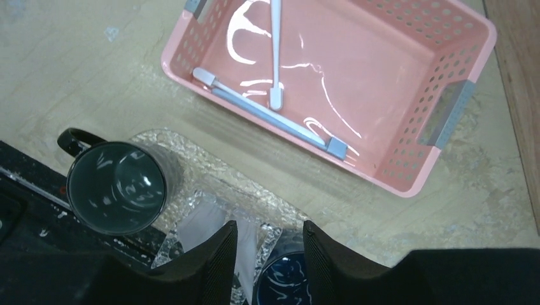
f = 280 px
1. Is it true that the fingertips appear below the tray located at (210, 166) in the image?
yes
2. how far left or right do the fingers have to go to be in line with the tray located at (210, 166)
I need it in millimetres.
left by 77
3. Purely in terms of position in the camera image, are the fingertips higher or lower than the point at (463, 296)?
higher
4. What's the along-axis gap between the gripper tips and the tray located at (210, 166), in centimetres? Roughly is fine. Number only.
17
